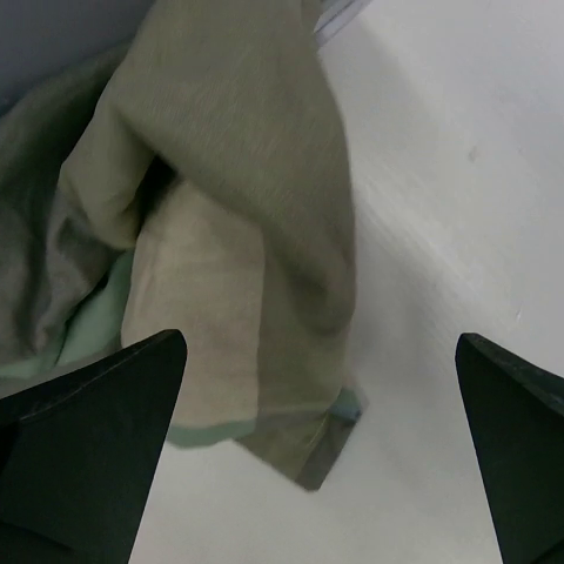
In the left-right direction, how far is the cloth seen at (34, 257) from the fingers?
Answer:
Around 13 cm to the left.
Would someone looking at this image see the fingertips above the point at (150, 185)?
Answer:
No.
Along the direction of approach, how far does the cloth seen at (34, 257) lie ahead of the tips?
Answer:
About 6 cm, forward only.
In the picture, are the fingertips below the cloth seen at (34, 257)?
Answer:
Yes.
